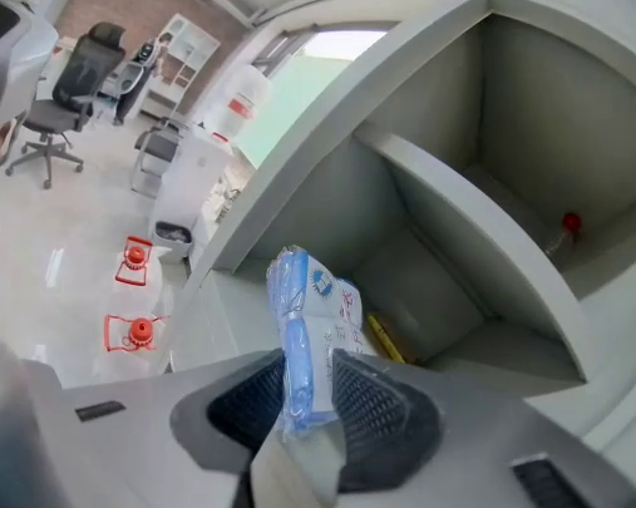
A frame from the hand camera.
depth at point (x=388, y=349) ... 326 millimetres
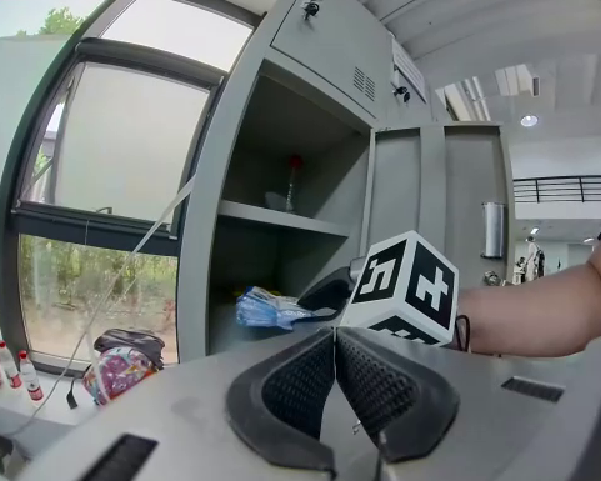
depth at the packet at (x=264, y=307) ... 248 millimetres
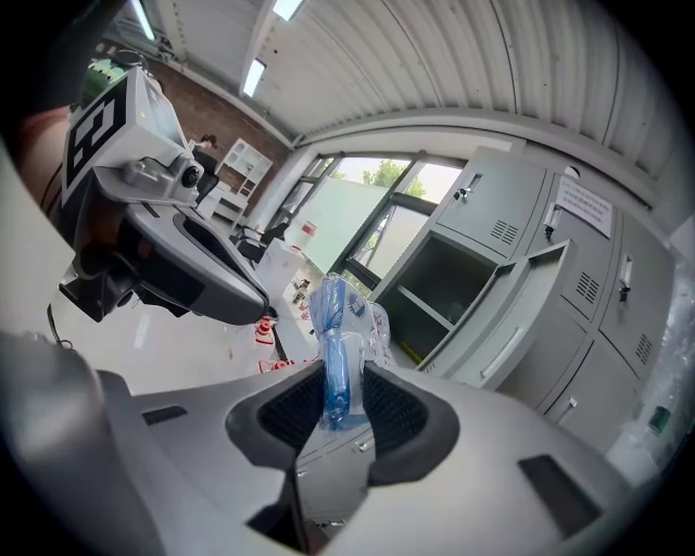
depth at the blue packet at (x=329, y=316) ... 120 millimetres
